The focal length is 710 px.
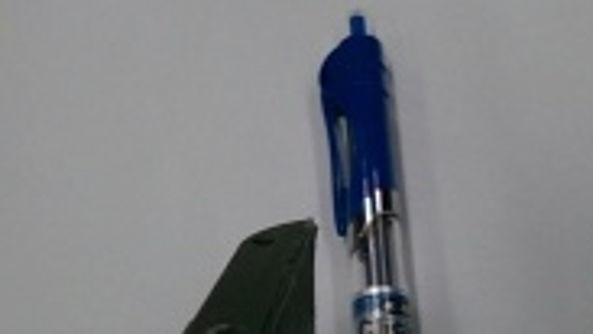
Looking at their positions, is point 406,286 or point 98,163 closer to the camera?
point 406,286

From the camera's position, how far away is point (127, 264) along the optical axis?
0.16 metres

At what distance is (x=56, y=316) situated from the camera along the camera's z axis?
0.16m

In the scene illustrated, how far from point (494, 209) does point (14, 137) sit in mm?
119

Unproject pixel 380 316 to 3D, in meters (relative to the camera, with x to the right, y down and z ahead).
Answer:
(0.017, 0.029, 0.135)

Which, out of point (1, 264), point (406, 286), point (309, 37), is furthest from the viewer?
point (309, 37)

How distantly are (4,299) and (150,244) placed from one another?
33mm

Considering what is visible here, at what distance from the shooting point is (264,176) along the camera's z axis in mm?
168

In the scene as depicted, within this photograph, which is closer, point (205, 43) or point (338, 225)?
point (338, 225)

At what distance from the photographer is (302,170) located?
0.549 feet

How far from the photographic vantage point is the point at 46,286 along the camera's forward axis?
0.16m

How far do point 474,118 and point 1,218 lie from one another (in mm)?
114

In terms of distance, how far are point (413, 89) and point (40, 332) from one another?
10.1cm

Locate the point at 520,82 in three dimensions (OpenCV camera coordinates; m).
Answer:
(0.055, -0.021, 0.170)

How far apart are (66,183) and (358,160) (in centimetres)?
7.1

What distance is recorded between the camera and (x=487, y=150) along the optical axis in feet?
0.53

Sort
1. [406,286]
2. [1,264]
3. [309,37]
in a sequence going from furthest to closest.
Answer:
[309,37], [1,264], [406,286]

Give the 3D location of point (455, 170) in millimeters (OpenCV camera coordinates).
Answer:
(37, 1, 160)

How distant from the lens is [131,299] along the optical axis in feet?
0.52

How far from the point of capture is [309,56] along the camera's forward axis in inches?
7.28

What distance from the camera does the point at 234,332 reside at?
0.242 feet
